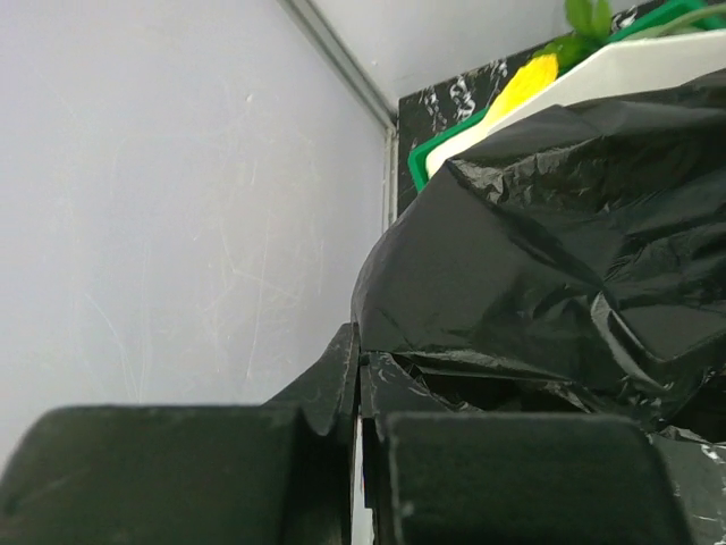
- d(the green basket at [418, 164], point [228, 82]): 27.0 cm.
- distance camera to the trash bin at [646, 63]: 26.9 cm.
- the trash bag at [545, 227] camera depth: 16.1 cm.
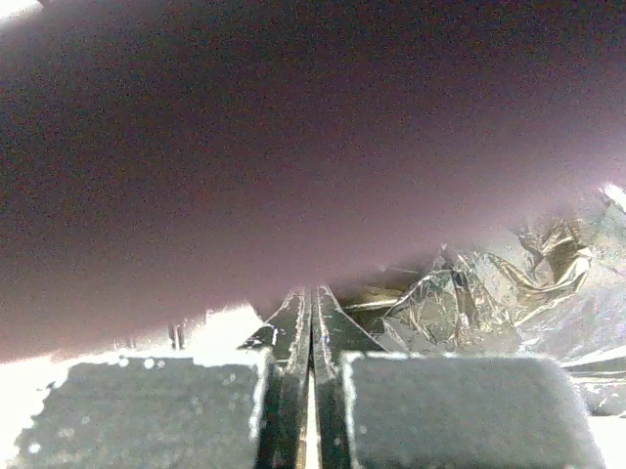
- d(point [101, 409], point [491, 425]): 3.2 cm.
- distance camera to point [237, 408]: 4.0 cm.
- point [101, 409] camera depth: 3.1 cm.
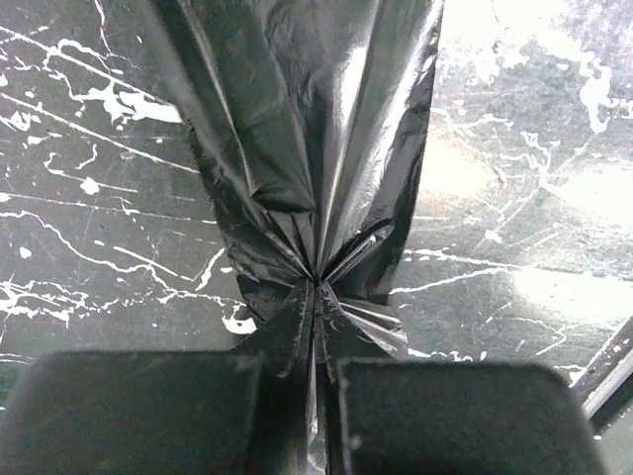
- d(the trash bag at [307, 129], point [207, 328]): 11.2 cm.
- distance camera to point [605, 405]: 3.1 cm.
- the trash bag at [307, 129] camera depth: 13.8 cm.
